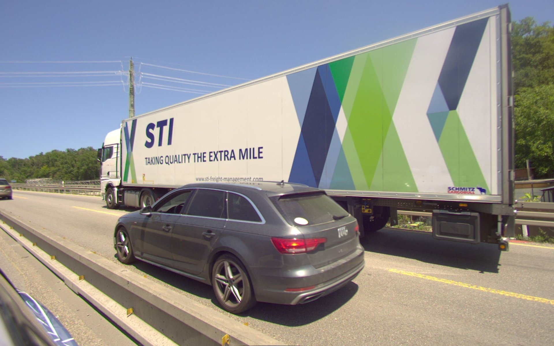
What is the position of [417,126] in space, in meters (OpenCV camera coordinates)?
(2.49, -0.76, 4.95)

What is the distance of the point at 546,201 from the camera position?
3903 mm

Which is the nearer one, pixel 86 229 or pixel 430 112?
pixel 430 112

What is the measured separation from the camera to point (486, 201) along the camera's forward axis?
14.5ft

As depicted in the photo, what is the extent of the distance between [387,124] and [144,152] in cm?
944

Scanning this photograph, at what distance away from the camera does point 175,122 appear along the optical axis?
995cm

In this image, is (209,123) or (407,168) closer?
(407,168)

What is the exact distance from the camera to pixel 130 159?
12.4 metres

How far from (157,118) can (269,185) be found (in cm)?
874

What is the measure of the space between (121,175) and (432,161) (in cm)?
1251

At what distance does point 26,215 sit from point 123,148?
199 inches

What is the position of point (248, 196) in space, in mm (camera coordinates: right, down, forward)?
(-287, 277, 3328)

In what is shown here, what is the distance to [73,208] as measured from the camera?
1565 cm

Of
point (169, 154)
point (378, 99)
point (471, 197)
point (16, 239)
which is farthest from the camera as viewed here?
point (169, 154)

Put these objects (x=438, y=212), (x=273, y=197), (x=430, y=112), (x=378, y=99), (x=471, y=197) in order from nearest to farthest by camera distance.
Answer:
(x=438, y=212), (x=273, y=197), (x=471, y=197), (x=430, y=112), (x=378, y=99)

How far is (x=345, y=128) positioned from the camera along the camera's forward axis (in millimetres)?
5829

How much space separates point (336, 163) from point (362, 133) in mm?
782

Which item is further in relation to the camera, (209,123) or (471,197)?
(209,123)

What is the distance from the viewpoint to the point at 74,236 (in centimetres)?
766

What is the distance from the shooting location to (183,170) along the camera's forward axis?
962 cm

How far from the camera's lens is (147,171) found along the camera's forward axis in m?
11.2

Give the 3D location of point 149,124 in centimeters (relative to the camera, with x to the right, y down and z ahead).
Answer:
(-479, -182, 1123)

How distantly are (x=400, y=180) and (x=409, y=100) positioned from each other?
4.54 feet
